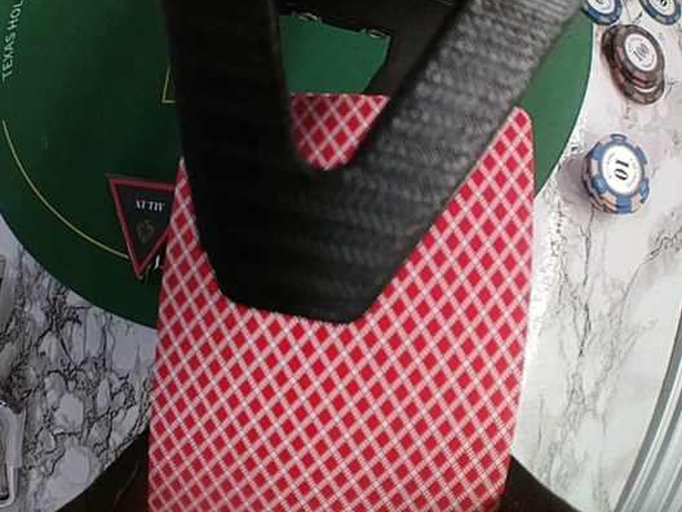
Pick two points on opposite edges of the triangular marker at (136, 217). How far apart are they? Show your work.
True size ≈ 4.8 cm
Endpoints: (132, 264), (141, 179)
Size in the image = √((141 − 132)² + (264 − 179)²) = 85 px
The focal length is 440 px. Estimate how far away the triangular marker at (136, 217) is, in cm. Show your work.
Depth = focal length × true size ÷ size in the image = 440 × 4.8 ÷ 85 = 24.8 cm
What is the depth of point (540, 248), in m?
0.21
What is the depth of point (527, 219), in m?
0.06
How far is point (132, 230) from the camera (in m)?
0.23
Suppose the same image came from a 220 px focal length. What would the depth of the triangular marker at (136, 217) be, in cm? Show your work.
Depth = focal length × true size ÷ size in the image = 220 × 4.8 ÷ 85 = 12.4 cm
